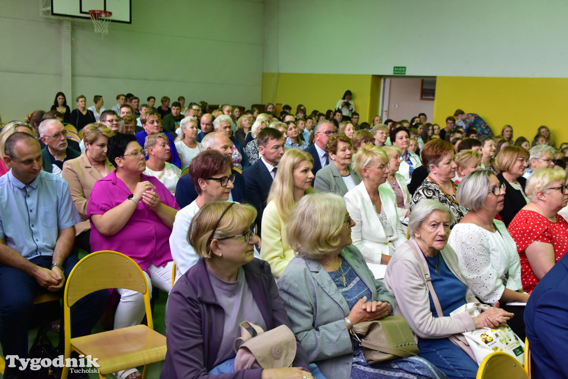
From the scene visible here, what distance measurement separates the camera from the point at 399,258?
243 centimetres

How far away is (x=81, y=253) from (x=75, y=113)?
861cm

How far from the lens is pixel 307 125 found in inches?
409

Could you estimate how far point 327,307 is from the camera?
7.07ft

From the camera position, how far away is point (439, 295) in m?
2.46

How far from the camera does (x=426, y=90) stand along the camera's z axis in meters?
15.1

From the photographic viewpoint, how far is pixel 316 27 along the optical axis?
1549cm

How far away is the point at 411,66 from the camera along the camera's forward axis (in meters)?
13.3

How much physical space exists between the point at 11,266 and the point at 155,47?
13206 millimetres

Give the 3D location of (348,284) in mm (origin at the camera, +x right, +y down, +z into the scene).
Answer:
(296, 440, 2262)

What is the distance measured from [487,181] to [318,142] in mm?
2885

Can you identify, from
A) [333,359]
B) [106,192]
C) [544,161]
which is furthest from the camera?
[544,161]

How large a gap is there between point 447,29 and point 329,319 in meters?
12.0

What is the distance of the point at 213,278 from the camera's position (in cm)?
193

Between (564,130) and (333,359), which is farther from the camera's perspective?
(564,130)

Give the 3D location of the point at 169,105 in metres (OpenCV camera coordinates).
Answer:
(-3.31, -2.42, 14.17)

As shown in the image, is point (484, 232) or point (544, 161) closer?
point (484, 232)

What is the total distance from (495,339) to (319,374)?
2.94 feet

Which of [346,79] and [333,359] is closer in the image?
[333,359]

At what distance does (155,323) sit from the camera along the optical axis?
3418mm

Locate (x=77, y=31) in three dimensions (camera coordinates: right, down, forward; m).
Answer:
(-5.63, -4.30, 13.40)

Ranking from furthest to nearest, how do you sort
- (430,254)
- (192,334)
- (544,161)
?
(544,161) > (430,254) > (192,334)

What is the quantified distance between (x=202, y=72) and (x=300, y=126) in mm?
7536
